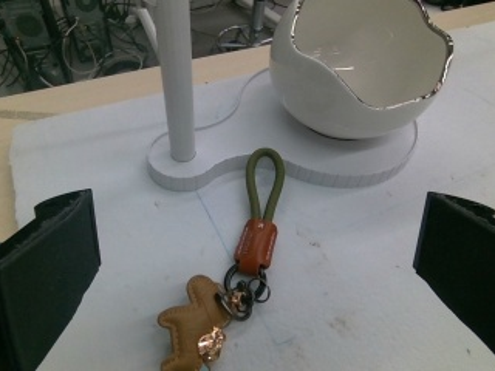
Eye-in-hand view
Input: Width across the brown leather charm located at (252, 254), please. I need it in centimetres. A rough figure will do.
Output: 2 centimetres
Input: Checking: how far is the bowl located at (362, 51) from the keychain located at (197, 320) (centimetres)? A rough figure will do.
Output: 27 centimetres
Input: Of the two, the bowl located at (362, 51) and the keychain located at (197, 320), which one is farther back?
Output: the bowl
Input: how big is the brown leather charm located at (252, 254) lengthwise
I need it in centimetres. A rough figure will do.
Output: 4 centimetres
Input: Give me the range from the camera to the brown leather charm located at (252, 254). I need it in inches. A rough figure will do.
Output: 8 inches
